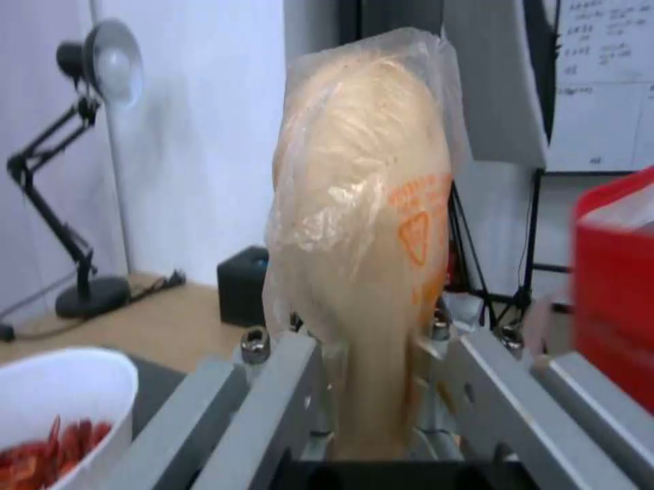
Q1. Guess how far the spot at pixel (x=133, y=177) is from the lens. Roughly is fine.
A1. 886 millimetres

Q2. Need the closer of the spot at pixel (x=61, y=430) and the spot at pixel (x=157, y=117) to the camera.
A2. the spot at pixel (x=61, y=430)

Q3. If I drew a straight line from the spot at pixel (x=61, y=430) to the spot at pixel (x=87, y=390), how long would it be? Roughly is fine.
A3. 48 millimetres

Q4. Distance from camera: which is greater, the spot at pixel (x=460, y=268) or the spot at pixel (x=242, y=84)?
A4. the spot at pixel (x=460, y=268)

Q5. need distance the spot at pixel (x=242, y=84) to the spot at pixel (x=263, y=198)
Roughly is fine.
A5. 191 millimetres

